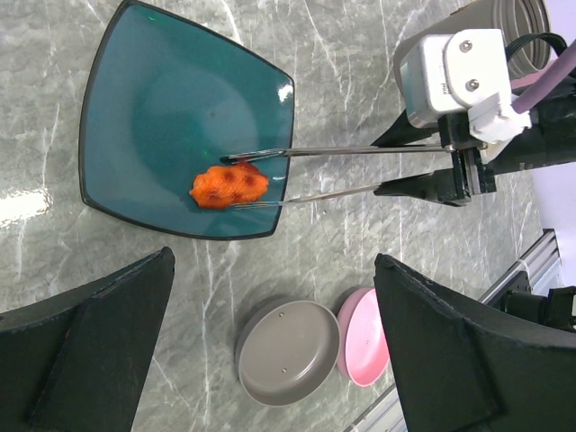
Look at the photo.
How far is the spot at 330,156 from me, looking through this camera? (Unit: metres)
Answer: 0.422 metres
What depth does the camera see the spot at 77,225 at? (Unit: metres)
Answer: 0.271 metres
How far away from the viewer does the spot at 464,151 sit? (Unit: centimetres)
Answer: 22.2 centimetres
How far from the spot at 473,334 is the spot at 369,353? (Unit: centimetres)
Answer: 40.2 centimetres
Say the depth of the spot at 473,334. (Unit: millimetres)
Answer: 70 millimetres
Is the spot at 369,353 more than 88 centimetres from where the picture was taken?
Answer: no
